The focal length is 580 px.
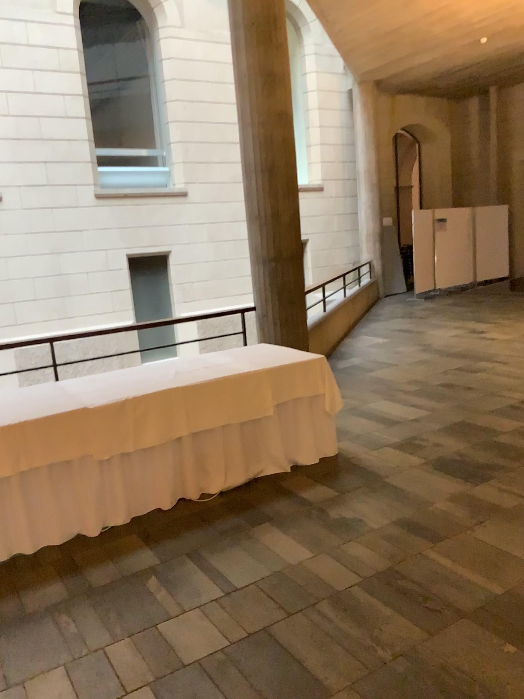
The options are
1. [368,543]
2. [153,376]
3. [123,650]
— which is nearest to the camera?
[123,650]

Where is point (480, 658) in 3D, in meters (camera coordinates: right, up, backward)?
(0.80, -1.16, -2.13)

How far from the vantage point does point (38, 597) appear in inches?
108

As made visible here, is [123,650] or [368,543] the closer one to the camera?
[123,650]

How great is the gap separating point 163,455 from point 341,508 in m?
1.10

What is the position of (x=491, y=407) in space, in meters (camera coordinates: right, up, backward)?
(1.93, -0.54, -4.89)

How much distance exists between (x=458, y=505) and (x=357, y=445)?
3.64ft

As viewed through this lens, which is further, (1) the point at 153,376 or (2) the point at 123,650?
(1) the point at 153,376

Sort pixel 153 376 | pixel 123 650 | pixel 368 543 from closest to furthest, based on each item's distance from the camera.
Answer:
pixel 123 650
pixel 368 543
pixel 153 376

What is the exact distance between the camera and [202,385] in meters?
3.65

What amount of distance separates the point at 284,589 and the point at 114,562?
3.04 feet

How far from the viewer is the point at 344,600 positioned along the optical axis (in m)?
2.52

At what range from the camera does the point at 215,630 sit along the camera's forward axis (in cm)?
240

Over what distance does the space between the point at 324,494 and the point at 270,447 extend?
1.76 feet

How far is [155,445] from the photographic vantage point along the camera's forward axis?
351 centimetres

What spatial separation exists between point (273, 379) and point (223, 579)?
147 centimetres

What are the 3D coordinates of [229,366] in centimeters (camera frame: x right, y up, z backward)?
(-22, -17, -401)

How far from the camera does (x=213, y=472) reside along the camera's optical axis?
3736mm

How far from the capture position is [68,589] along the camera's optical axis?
2785 mm

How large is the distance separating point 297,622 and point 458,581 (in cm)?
75

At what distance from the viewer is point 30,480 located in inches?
123

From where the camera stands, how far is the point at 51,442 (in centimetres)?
316

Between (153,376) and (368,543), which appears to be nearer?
(368,543)
